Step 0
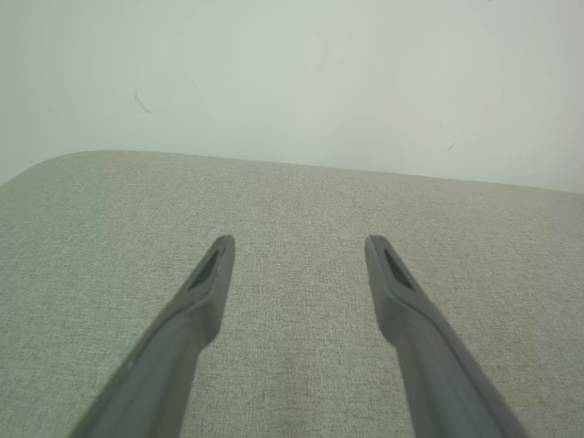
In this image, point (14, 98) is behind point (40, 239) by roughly 28 centimetres.
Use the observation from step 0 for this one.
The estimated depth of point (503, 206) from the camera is 38 centimetres.
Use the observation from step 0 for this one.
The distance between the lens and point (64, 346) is 19 centimetres.
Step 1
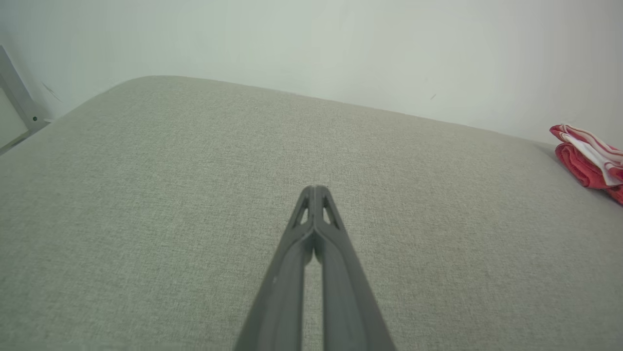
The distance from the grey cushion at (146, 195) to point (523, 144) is 59 centimetres.
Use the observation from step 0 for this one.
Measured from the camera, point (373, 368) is 20 centimetres away.
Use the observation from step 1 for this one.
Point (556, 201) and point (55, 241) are 51 centimetres apart.
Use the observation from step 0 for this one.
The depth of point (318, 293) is 24 centimetres.
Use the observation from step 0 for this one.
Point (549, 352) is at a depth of 22 centimetres.
